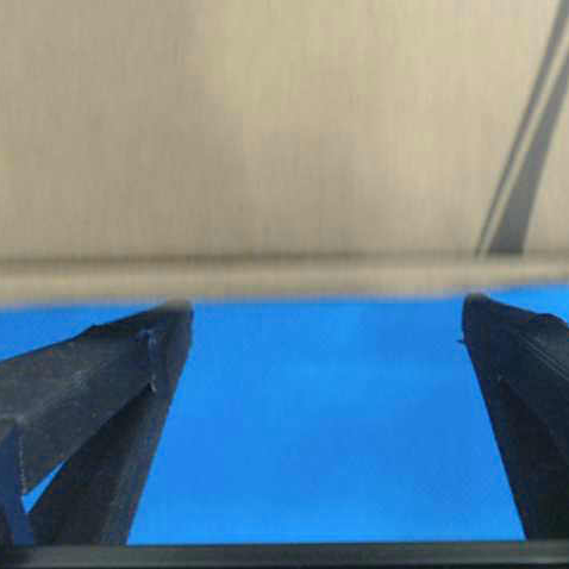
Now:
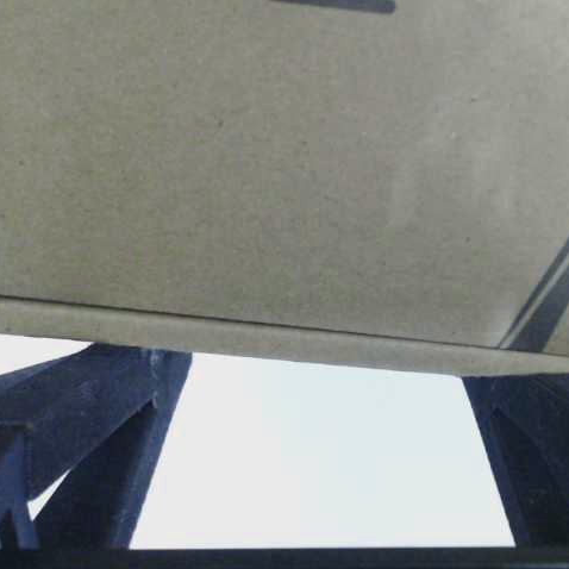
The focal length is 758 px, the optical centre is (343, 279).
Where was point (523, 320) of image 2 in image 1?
moved
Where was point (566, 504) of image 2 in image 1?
on the gripper
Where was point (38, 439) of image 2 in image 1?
on the gripper
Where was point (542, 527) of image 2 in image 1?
on the gripper
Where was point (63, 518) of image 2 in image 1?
on the gripper
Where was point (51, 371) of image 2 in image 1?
on the gripper
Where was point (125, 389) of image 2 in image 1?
on the gripper
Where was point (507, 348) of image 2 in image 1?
moved
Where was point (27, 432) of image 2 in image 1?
on the gripper
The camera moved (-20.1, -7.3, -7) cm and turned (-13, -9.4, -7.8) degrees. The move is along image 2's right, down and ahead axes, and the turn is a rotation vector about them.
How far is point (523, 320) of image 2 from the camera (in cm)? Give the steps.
Same point in image 1: it moved, so can't triangulate
Depth ≈ 10.9 cm
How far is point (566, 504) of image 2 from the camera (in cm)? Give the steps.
Same point in image 1: it moves with the camera, so can't triangulate
Depth ≈ 12.6 cm
